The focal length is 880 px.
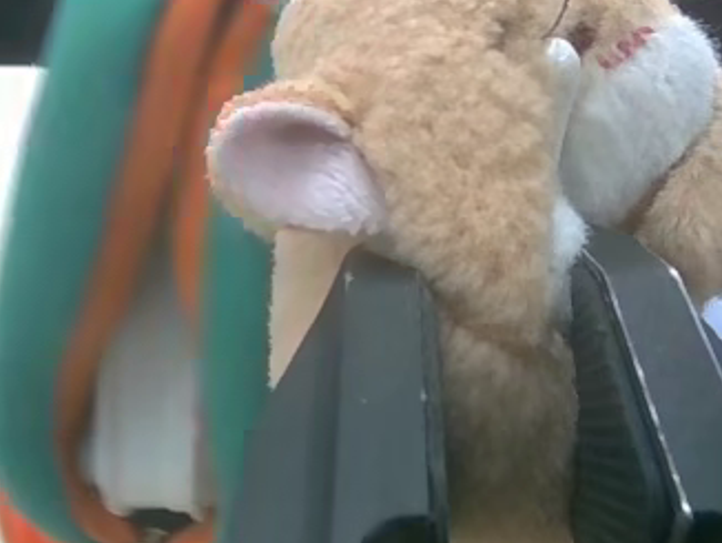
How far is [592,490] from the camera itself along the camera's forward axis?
0.245 feet

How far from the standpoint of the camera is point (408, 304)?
7.2 centimetres

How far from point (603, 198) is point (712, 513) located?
0.041m

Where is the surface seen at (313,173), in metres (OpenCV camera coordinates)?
(-0.004, -0.009, 0.081)

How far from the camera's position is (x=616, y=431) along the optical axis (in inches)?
2.66

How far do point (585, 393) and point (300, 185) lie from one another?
0.031 m

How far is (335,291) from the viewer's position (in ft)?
0.245

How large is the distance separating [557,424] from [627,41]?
0.144 feet

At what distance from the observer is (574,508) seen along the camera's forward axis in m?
0.080

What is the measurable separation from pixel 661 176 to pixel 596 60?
0.62 inches

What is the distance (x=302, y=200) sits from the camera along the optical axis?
81 mm

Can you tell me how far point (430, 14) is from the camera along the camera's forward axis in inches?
3.46

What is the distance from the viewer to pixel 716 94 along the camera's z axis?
103 millimetres

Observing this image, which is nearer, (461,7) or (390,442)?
(390,442)

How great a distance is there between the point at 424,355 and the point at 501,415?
13 mm

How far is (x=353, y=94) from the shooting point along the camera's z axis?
8.4 centimetres

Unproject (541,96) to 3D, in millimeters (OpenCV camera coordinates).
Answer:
(18, -17, 85)

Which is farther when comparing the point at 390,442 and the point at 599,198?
the point at 599,198

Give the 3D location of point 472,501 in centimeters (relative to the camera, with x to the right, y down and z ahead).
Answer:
(1.0, 2.0, 7.9)
